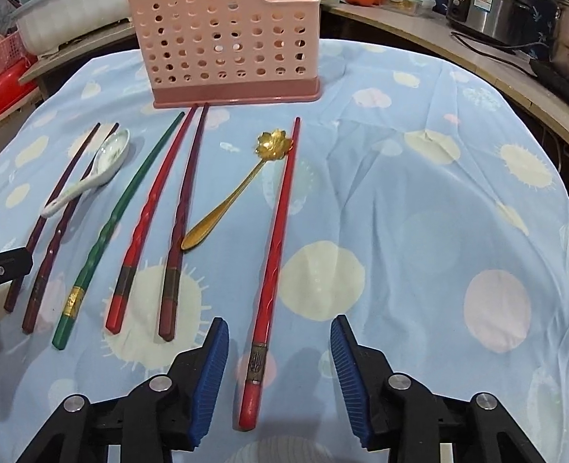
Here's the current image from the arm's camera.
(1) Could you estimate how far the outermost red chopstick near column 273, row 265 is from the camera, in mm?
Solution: 165 millimetres
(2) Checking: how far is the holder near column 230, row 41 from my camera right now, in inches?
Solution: 9.4 inches
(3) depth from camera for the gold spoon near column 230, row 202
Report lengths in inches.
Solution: 7.8 inches
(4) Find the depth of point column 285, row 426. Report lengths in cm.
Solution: 11.1 centimetres
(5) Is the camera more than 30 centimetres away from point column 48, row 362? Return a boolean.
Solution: false
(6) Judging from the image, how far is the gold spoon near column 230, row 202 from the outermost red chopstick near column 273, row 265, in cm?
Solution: 5.9 centimetres
